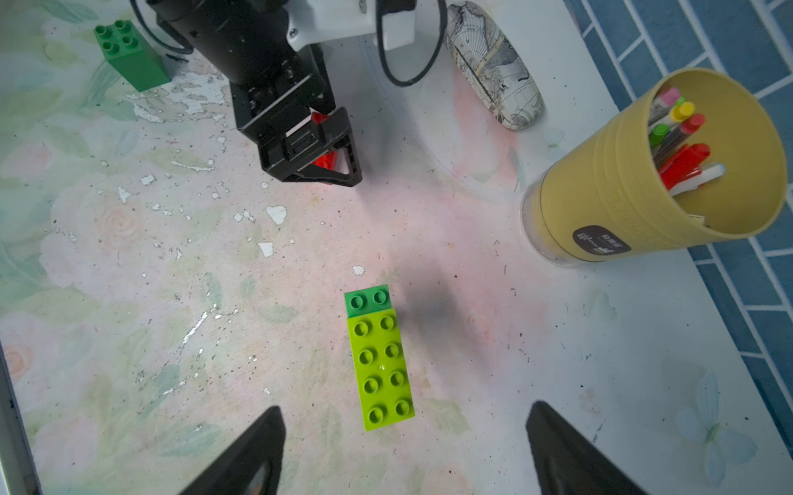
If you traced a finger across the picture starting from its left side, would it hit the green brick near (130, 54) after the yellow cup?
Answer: no
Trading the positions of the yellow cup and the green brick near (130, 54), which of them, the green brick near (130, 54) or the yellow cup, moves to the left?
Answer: the yellow cup
